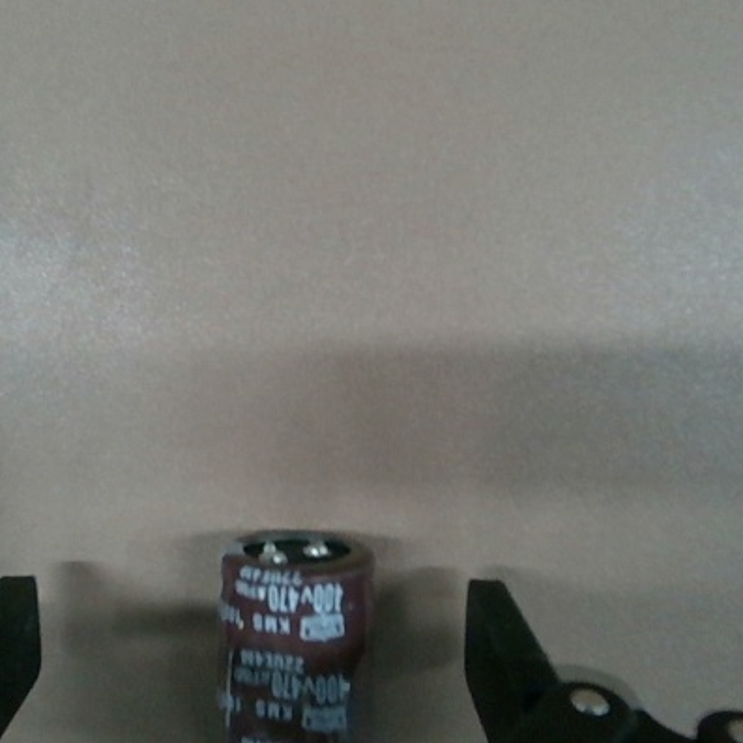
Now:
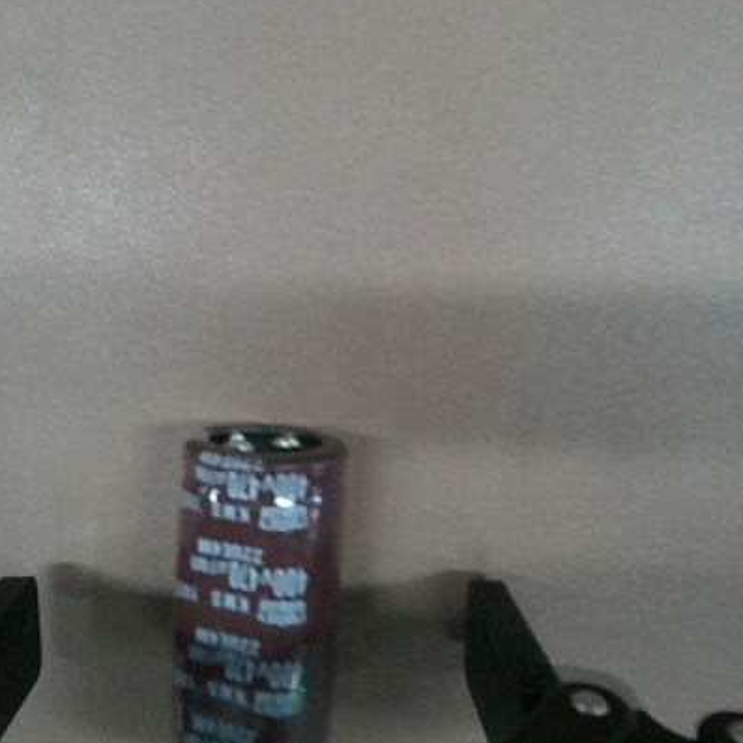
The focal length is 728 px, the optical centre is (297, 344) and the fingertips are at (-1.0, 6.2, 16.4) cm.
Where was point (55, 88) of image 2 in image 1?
[83, 226]
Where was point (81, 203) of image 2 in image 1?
[111, 330]
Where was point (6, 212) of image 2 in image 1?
[40, 341]
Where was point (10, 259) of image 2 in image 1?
[43, 384]
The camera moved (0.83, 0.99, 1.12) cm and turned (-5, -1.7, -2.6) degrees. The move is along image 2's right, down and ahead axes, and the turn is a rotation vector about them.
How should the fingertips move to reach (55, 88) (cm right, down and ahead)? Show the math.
Same point in image 1: (83, 226)
Lens distortion: small
Without the rotation = (83, 226) rotated by (5, 1.7, 2.6) degrees = (110, 152)
Parallax in y = 152 - 88 = 64 px
Pixels from centre = 152 - 344 = -192 px
Depth = (focal length * move down - pixels from centre * move ahead) / parallax = (728 * 0.99 - (-192) * 1.12) / 64 = (720.72 - (-215.04)) / 64 = 935.76 / 64 = 14.6 cm
Right of the camera = (x - centre x) * depth / focal length = (55 - 297) * 14.6 / 728 = -4.9 cm
Down from the camera = (y - centre y) * depth / focal length = (88 - 344) * 14.6 / 728 = -5.1 cm
From the fingertips = (right, down, depth) - fingertips = (-4.9, -5.1, 14.6) - (-1.0, 6.2, 16.4) = (-3.9, -11.3, -1.8) cm
Between the fingers? no
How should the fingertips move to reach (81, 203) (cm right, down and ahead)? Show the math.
Same point in image 1: (111, 330)
Lens distortion: small
Without the rotation = (111, 330) rotated by (5, 1.7, 2.6) degrees = (135, 259)
Parallax in y = 259 - 203 = 56 px
Pixels from centre = 259 - 344 = -85 px
Depth = (focal length * move down - pixels from centre * move ahead) / parallax = (728 * 0.99 - (-85) * 1.12) / 56 = (720.72 - (-95.2)) / 56 = 815.92 / 56 = 14.6 cm
Right of the camera = (x - centre x) * depth / focal length = (81 - 297) * 14.6 / 728 = -4.3 cm
Down from the camera = (y - centre y) * depth / focal length = (203 - 344) * 14.6 / 728 = -2.8 cm
From the fingertips = (right, down, depth) - fingertips = (-4.3, -2.8, 14.6) - (-1.0, 6.2, 16.4) = (-3.3, -9.0, -1.8) cm
Between the fingers? no
